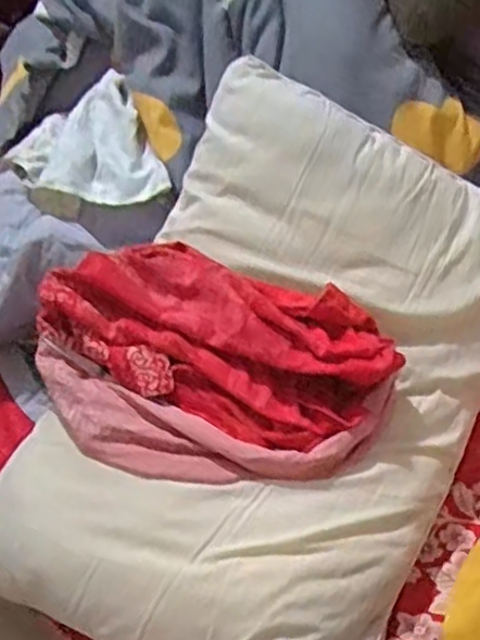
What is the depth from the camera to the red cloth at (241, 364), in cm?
76.7
